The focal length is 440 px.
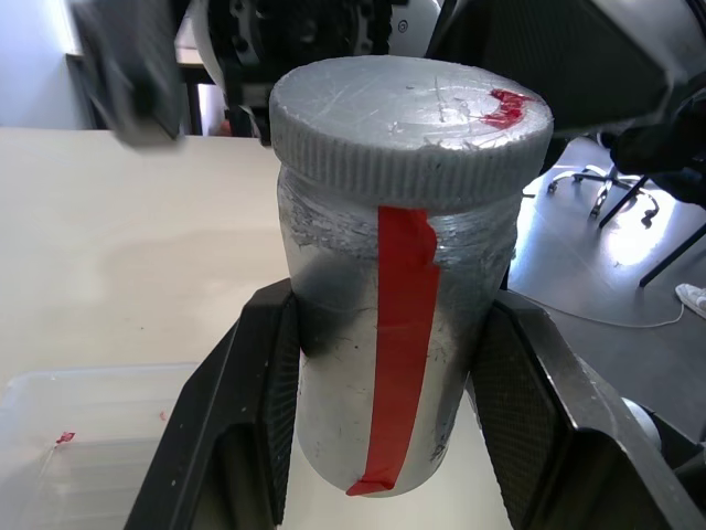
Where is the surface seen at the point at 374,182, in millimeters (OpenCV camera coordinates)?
(3, -12, 61)

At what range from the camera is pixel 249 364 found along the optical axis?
67 millimetres

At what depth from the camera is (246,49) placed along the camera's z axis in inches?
4.67

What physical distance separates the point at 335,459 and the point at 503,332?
0.048 meters

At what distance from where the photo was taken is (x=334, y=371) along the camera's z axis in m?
0.084

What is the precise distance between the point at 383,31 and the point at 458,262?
0.314 ft

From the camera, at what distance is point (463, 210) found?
6.4 cm

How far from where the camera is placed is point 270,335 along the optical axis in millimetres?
72

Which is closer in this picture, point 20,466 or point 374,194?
point 374,194

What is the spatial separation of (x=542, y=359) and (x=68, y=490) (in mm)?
227

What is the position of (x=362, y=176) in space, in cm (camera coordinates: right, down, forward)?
(0.1, -1.3, 6.1)

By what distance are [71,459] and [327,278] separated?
0.706 feet

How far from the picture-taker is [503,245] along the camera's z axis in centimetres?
7.1

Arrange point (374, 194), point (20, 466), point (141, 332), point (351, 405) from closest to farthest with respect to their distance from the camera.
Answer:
point (374, 194)
point (351, 405)
point (20, 466)
point (141, 332)

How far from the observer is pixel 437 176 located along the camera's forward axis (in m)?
0.060

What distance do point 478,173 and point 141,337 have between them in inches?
11.42

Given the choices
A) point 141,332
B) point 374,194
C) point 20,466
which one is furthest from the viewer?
point 141,332

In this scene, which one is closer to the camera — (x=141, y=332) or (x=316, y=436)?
(x=316, y=436)

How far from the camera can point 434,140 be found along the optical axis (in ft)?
0.199

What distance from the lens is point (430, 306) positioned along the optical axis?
0.070 metres

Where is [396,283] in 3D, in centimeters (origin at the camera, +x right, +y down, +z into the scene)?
(0.7, 0.3, 6.8)
